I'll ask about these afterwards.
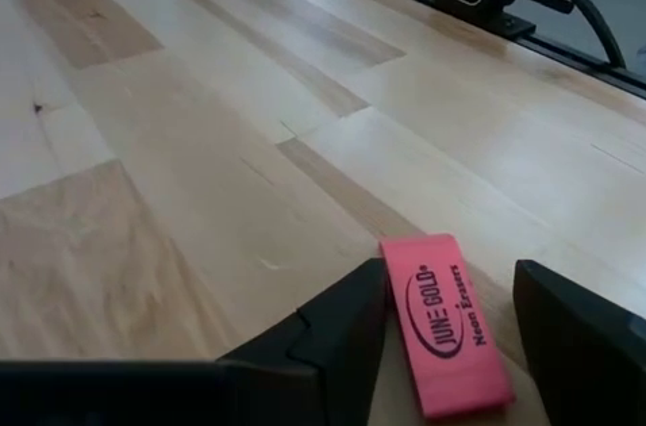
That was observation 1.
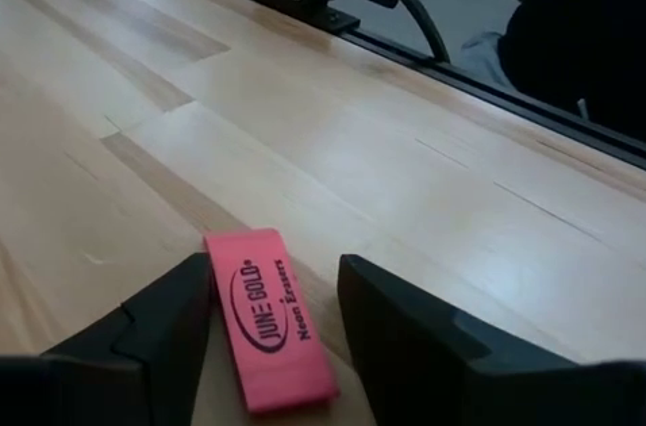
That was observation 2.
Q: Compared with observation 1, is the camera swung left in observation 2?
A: No
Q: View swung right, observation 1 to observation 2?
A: Yes
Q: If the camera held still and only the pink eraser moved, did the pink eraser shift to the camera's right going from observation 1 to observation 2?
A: No
